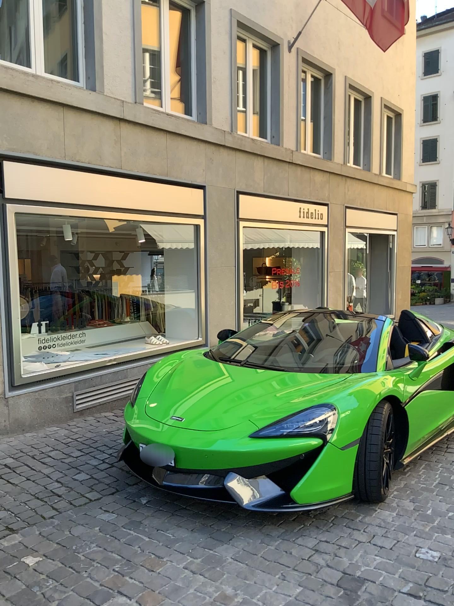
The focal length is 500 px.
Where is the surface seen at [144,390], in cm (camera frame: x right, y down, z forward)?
(-60, 69, 370)

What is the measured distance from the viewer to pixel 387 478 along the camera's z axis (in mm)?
3484

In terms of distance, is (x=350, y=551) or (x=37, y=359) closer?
(x=350, y=551)

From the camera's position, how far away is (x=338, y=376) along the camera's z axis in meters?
3.39

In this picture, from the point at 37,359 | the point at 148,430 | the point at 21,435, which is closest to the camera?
the point at 148,430

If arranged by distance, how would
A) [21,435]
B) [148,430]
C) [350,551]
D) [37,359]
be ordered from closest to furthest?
[350,551]
[148,430]
[21,435]
[37,359]

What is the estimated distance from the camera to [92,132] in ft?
15.5

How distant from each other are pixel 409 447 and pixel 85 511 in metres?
2.34

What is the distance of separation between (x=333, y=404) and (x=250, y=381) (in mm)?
618

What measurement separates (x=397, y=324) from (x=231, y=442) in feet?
7.31

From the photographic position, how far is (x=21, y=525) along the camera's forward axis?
9.52ft

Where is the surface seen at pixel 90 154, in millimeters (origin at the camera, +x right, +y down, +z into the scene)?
(-1284, -1342, 4734)

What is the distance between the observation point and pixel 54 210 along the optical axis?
4.55 meters

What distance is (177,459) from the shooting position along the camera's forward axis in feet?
9.66

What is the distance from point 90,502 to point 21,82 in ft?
11.1

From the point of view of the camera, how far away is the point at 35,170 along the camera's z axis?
4.36 metres

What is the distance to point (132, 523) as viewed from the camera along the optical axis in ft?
9.53

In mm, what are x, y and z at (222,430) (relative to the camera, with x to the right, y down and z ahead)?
(-22, 781, 2918)

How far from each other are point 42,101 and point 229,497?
363cm

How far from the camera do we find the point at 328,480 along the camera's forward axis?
284cm

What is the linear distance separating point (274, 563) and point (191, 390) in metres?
1.25

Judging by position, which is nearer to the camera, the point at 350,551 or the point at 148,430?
the point at 350,551
